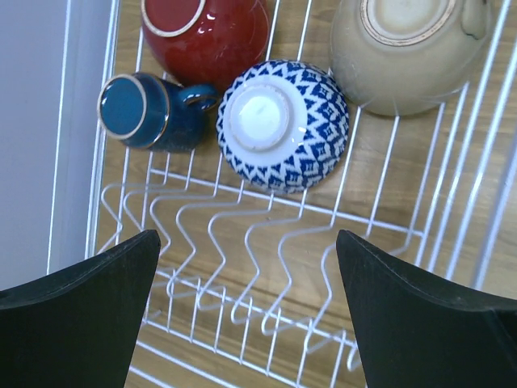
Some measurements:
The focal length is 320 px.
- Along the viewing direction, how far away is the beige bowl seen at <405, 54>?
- Around 19.5 cm
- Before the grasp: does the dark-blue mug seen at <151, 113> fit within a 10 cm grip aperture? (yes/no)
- Yes
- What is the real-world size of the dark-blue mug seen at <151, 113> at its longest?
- Around 9.4 cm
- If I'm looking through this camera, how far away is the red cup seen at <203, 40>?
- Around 25.0 cm
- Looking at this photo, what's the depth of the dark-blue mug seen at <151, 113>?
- Around 24.3 cm
